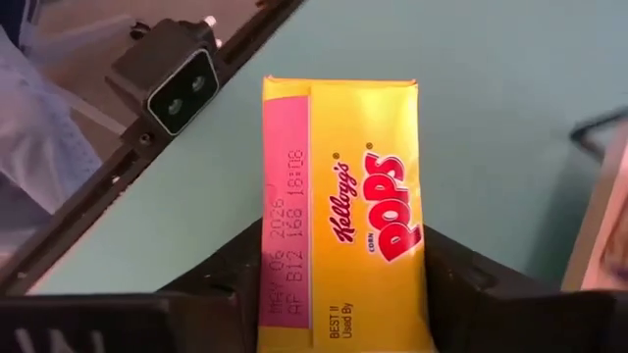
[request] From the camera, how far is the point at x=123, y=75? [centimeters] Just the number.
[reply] 13.7
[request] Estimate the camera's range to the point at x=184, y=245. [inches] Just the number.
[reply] 6.5
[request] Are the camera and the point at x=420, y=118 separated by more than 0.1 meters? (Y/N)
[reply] Y
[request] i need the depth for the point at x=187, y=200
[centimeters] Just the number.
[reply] 17.1
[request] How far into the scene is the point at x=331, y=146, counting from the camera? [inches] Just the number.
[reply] 3.2
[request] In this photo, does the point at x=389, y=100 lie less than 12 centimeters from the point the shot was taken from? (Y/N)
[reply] Y
